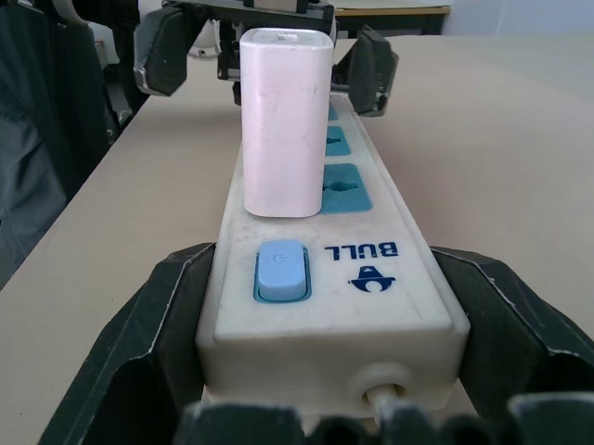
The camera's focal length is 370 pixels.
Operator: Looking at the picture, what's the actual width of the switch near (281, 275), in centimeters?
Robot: 1.1
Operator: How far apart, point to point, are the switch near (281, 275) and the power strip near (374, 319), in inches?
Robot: 0.8
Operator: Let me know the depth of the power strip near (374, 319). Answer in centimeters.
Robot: 7.3
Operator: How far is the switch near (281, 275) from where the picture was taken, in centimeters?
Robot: 7.9
